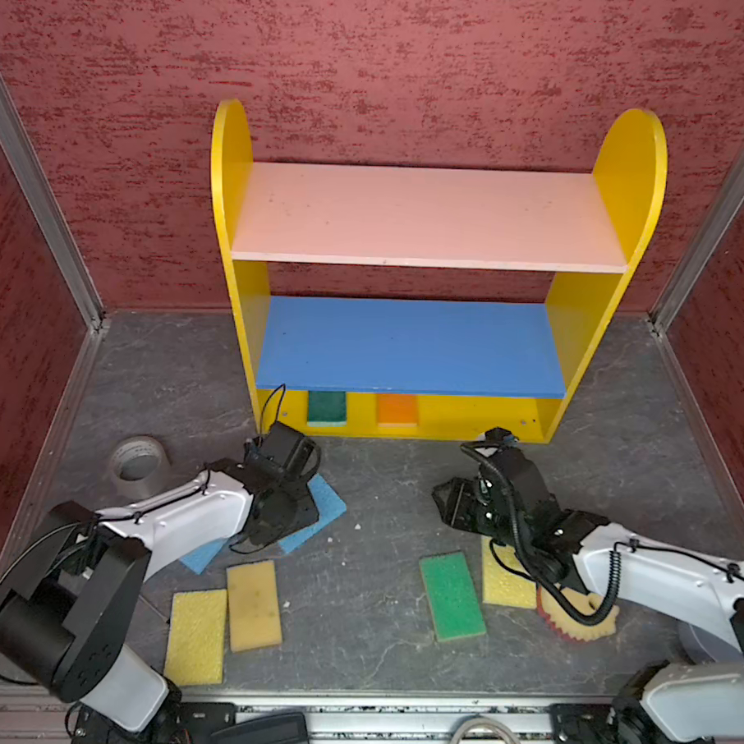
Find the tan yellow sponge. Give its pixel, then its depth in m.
(252, 590), 0.858 m
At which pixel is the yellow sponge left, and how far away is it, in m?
(196, 656), 0.803 m
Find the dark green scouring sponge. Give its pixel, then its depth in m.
(327, 409), 1.056 m
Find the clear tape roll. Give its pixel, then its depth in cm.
(135, 459), 101.1 cm
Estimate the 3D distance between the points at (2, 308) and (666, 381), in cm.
118.8
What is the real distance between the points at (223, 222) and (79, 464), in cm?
56.0
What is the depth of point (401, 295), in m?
1.243
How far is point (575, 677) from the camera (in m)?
0.805
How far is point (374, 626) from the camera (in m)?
0.847
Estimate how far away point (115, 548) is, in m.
0.464
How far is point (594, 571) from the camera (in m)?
0.610
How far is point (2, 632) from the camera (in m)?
0.458
